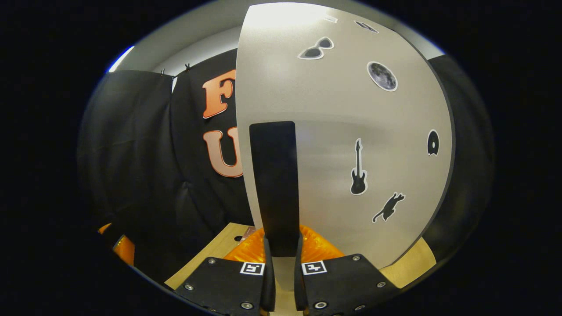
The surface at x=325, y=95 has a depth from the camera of 0.128 metres.
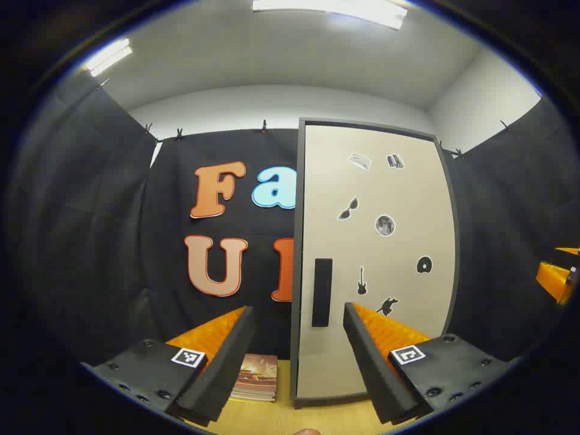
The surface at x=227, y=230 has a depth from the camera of 0.805 metres.
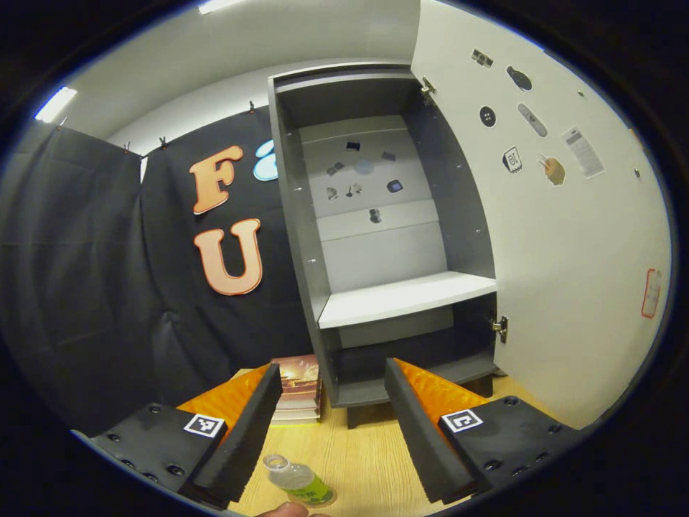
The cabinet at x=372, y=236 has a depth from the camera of 0.648 metres.
